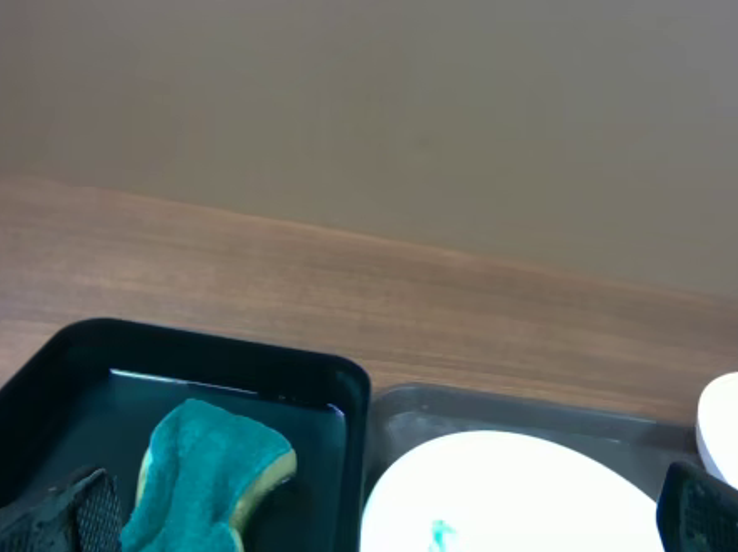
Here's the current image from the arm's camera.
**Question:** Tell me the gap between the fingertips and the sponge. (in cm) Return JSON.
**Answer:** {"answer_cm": 19.7}

